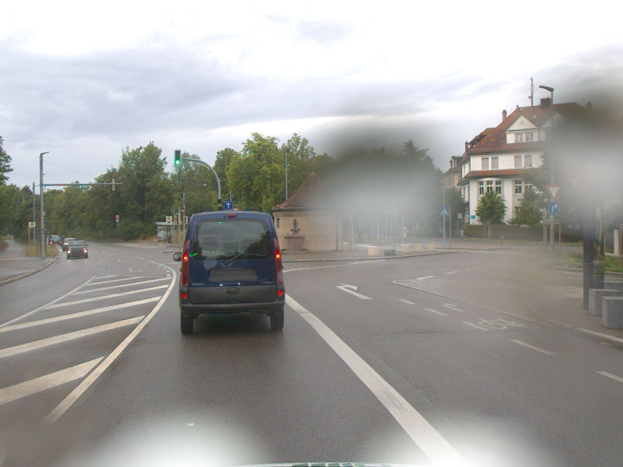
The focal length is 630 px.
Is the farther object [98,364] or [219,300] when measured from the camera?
[219,300]

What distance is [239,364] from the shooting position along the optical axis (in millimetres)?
7374

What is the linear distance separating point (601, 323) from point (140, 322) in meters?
7.90

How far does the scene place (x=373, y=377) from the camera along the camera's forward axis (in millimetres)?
6754

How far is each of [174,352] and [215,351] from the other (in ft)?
1.91

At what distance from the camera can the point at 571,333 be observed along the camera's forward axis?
9917mm

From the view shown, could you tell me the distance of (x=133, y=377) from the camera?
673 cm

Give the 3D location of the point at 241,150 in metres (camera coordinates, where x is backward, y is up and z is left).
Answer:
(-72.35, 9.07, 8.01)

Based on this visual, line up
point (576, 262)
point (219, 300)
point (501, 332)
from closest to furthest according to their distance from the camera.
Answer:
point (219, 300) → point (501, 332) → point (576, 262)

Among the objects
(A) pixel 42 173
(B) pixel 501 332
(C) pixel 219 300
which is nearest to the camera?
(C) pixel 219 300

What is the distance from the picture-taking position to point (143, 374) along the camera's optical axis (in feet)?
22.7

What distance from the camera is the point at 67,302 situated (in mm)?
15782

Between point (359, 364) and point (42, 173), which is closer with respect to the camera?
point (359, 364)

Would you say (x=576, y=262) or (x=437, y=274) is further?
(x=576, y=262)

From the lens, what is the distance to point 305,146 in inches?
2948

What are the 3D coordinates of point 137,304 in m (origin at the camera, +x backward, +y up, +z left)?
(-14.54, -1.56, 4.03)

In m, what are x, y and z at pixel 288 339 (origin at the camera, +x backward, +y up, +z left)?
(-9.05, -1.46, 0.33)

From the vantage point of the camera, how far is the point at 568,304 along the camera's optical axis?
44.1 feet

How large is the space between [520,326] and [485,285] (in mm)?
9009

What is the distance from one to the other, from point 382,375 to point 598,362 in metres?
2.97

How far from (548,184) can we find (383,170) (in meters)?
35.3

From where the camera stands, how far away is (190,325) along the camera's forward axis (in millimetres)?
9152

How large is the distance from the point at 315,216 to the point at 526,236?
46243 millimetres
